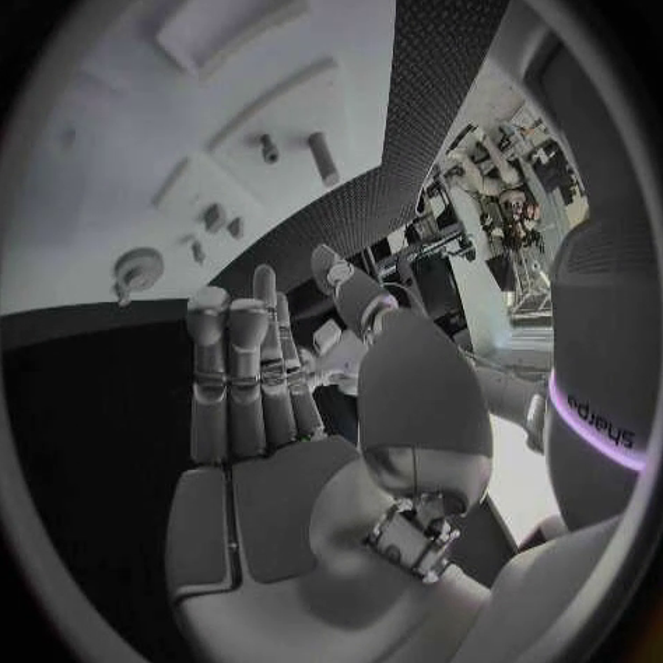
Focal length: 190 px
### What distance is the point at column 291, row 136 from the camera at? A rough figure will do.
~128 mm.

### I want to know how far the point at column 362, row 182 is from the camera. A rough figure will do.
~261 mm.

### Which is farther away in this picture, the grey peg at column 322, row 158 or the point at column 488, row 248?
The point at column 488, row 248.

### The grey peg at column 322, row 158 and the point at column 488, row 248: distance? A rough figure will do.
~3232 mm.

### depth from camera for the point at column 360, row 171
A rough figure will do.
~226 mm.

### What depth does the camera see the point at column 353, row 347 at? A rough figure will do.
~340 mm.

### Okay, the point at column 455, row 155 versus the point at column 474, row 266: which one's closer to the camera?
The point at column 455, row 155.

